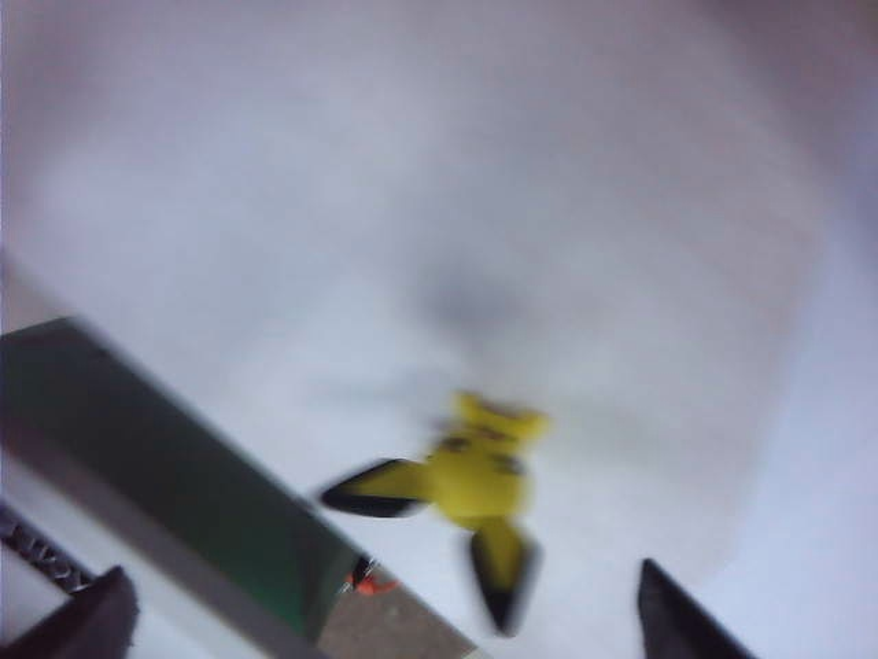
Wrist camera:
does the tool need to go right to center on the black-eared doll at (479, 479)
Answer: Yes.
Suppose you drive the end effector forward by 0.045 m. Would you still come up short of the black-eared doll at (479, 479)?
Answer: Yes.
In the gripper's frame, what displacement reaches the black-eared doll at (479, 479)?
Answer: Right 0.017 m; down 0.050 m; forward 0.069 m.
